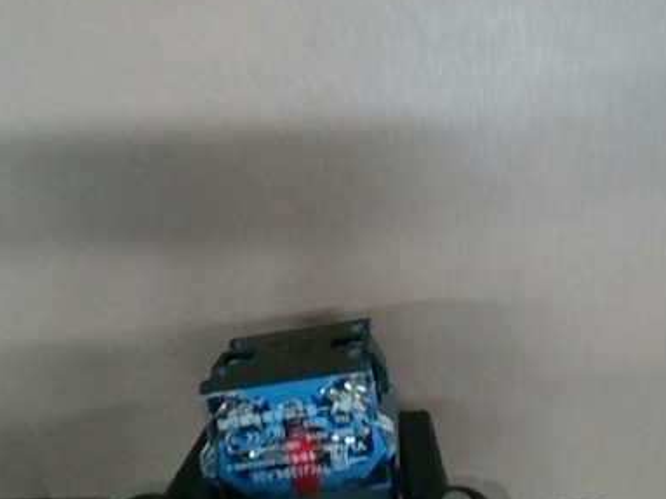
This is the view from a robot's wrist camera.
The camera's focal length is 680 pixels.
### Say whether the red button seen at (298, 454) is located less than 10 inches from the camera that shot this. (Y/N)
Y

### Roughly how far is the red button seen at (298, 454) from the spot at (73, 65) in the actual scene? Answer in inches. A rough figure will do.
Approx. 4 inches

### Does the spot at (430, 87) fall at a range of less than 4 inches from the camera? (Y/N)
N

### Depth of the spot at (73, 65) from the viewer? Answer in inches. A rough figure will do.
Approx. 6 inches

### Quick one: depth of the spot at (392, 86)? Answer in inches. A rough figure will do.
Approx. 6 inches

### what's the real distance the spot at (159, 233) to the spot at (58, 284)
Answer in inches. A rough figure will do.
Approx. 1 inch

